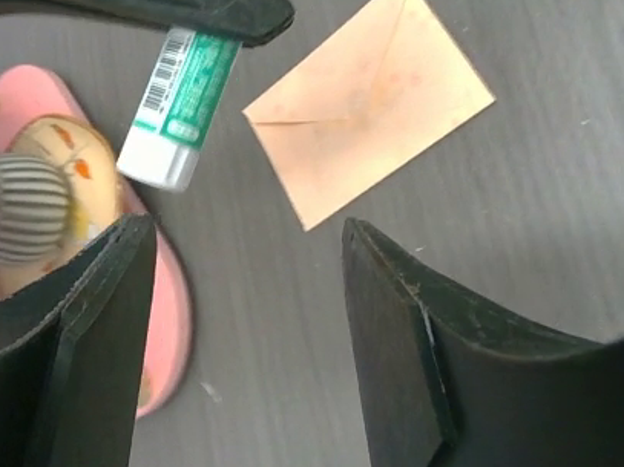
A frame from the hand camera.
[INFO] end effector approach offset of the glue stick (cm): 2
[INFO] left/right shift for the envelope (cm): right by 9
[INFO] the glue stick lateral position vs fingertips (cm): left by 2
